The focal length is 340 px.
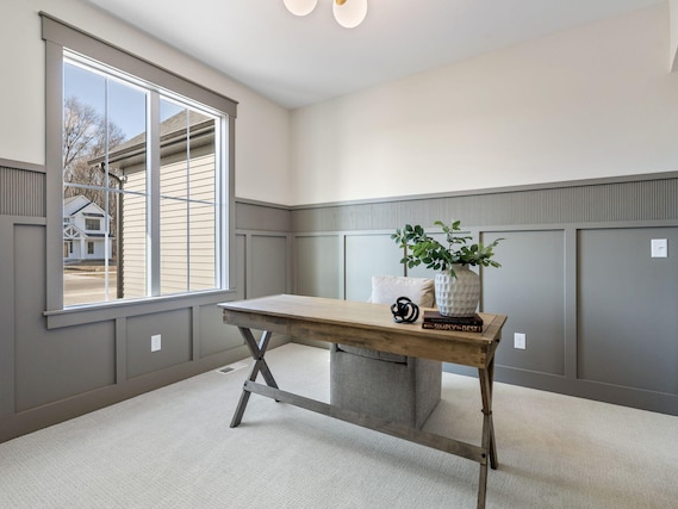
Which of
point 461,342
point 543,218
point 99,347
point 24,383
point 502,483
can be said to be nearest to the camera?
point 461,342

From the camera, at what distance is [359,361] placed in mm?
2200

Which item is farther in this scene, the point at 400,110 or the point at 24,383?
the point at 400,110

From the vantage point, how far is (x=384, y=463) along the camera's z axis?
1.80m

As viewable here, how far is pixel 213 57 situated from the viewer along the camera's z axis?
115 inches

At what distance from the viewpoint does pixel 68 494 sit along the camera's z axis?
149cm

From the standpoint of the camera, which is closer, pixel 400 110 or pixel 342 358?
pixel 342 358

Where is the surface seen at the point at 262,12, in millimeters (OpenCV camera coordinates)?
(-543, -1708, 2359)

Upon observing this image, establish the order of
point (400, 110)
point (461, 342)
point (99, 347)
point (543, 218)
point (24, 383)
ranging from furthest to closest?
1. point (400, 110)
2. point (543, 218)
3. point (99, 347)
4. point (24, 383)
5. point (461, 342)

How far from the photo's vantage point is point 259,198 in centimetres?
370

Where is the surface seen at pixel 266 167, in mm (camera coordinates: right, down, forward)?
(-833, -987, 3793)

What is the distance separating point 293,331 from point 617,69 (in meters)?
2.94

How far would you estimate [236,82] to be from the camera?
11.1 ft

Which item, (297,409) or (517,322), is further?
(517,322)

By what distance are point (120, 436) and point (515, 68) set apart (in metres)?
3.93

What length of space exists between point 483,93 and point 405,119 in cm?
71

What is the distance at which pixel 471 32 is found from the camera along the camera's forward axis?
8.80 ft

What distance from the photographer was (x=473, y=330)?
144 centimetres

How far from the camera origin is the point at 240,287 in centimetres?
343

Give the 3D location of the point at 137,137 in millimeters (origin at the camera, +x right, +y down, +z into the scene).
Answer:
(-1650, -954, 2679)

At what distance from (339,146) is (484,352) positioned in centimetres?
298

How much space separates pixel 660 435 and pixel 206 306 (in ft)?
11.0

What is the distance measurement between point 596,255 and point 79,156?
12.5 feet
